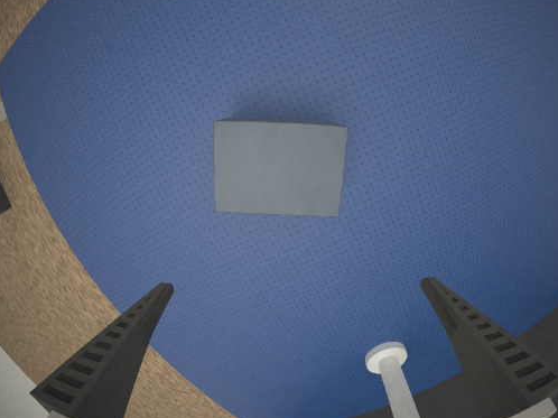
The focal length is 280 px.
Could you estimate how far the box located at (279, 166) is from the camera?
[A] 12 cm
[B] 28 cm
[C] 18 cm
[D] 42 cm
[B] 28 cm
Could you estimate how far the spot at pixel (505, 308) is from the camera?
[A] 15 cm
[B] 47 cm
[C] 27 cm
[B] 47 cm
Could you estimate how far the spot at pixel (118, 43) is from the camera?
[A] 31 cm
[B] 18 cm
[A] 31 cm
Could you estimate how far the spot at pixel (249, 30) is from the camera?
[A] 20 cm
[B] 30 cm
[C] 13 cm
[B] 30 cm
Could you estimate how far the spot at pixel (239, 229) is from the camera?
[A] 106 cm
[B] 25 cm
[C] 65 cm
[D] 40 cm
[D] 40 cm
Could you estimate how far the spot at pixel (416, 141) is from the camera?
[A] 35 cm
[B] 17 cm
[A] 35 cm
